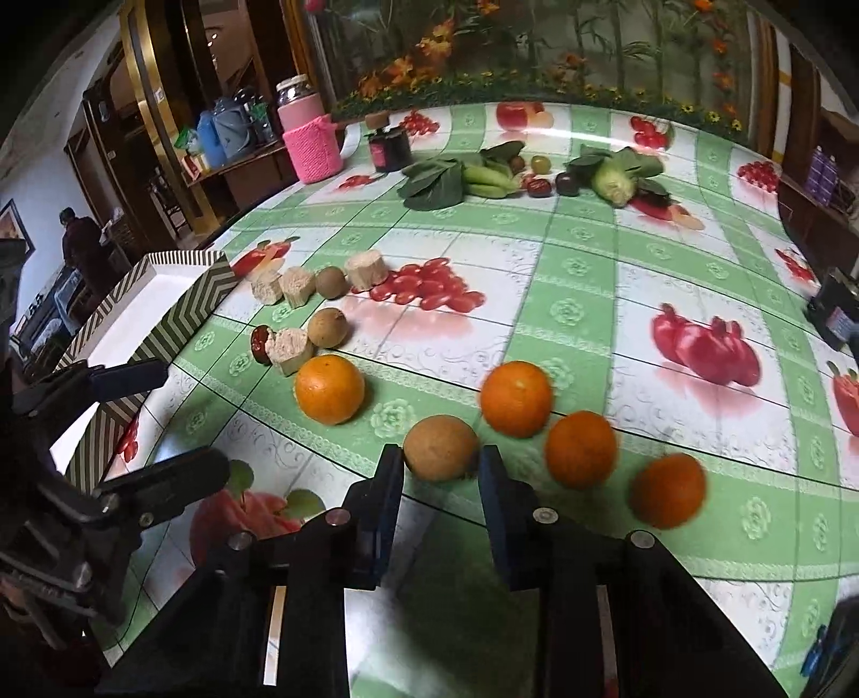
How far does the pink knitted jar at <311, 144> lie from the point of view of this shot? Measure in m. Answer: 0.387
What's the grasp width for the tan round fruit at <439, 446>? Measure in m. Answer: 0.028
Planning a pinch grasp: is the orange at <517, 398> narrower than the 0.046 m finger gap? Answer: yep
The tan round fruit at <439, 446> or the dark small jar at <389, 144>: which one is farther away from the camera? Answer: dark small jar
